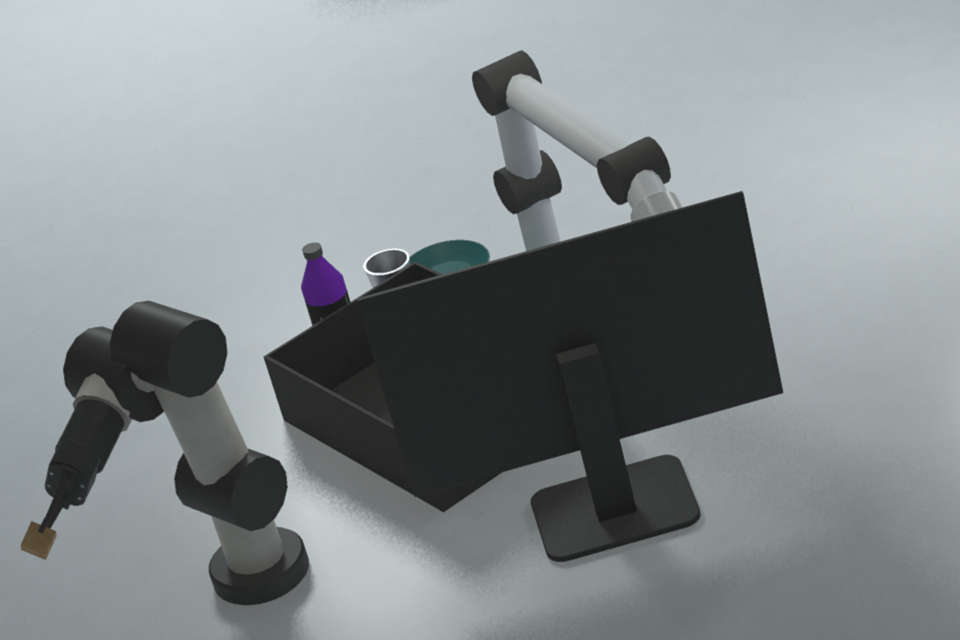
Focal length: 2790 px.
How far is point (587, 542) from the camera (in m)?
3.822
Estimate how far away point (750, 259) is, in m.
3.707
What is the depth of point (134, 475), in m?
4.225
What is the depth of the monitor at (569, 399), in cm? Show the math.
Physical size ≈ 52.4 cm
Opposite edges: (400, 447), (773, 342)
Size in the image = √((773 − 400)² + (447 − 342)²) = 387 px
Distance = focal length × physical size / size in the image = 2790 × 52.4 / 387 = 377.8 cm
